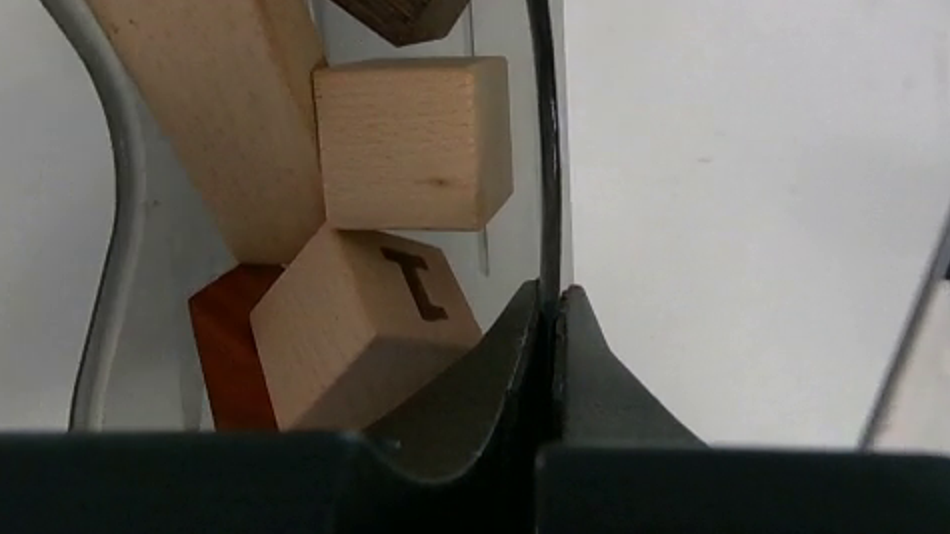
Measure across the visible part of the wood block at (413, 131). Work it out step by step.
Actual span ~ 3.0 cm
Opposite edges: (411, 58), (416, 228)
Span in pixels = sqrt((416 - 411)**2 + (228 - 58)**2) = 170 px
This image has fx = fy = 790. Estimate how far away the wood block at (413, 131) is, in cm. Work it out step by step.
Distance from the camera = focal length * actual span / span in pixels = 790 * 3.0 / 170 = 13.9 cm
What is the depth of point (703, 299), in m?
0.346
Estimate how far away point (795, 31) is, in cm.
39.4
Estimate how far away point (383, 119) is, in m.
0.138
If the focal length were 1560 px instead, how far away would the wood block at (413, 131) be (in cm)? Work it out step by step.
Distance from the camera = focal length * actual span / span in pixels = 1560 * 3.0 / 170 = 27.5 cm
